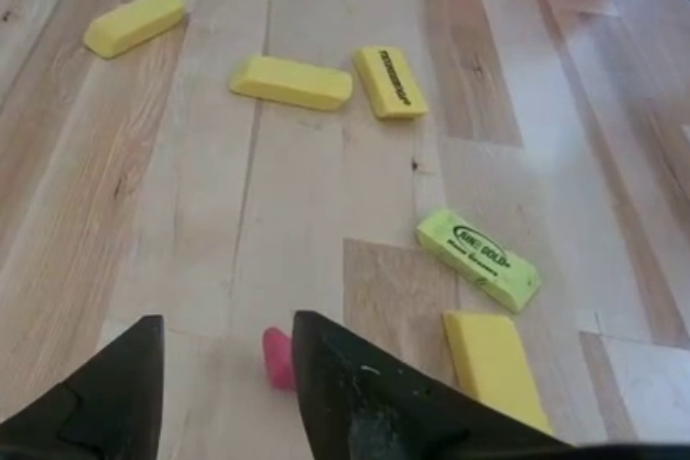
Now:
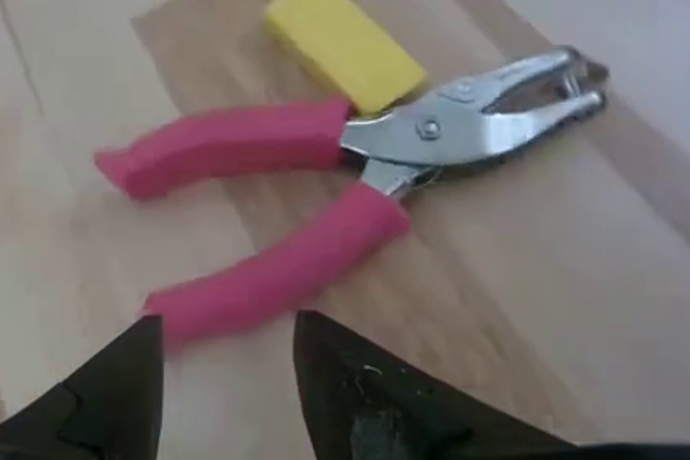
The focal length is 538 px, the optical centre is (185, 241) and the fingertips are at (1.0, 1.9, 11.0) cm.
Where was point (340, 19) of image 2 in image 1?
[510, 365]
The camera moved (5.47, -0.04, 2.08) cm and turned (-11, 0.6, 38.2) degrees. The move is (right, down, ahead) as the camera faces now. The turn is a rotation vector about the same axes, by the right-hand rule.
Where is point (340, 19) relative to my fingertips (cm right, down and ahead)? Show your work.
Same point in image 1: (510, 365)
Lens distortion: small
With the camera's turn undone = (510, 365) rotated by (11, -0.6, -38.2) degrees = (481, 41)
Disparity in x = 481 − 340 = 141 px
Pixels from centre = 481 − 185 = 296 px
Depth = (focal length × move right − pixels from centre × move ahead) ÷ disparity = (538 × 5.47 − 296 × 2.08) ÷ 141 = (2942.86 − 615.68) ÷ 141 = 2327.18 ÷ 141 = 16.5 cm
Right of the camera = (x − centre x) × depth ÷ focal length = (340 − 185) × 16.5 ÷ 538 = 4.8 cm
Down from the camera = (y − centre y) × depth ÷ focal length = (19 − 241) × 16.5 ÷ 538 = -6.8 cm
Offset = (right, down, depth) − fingertips = (4.8, -6.8, 16.5) − (1.0, 1.9, 11.0) = (3.8, -8.7, 5.5) cm
Would closing now pinch that exact spot? no
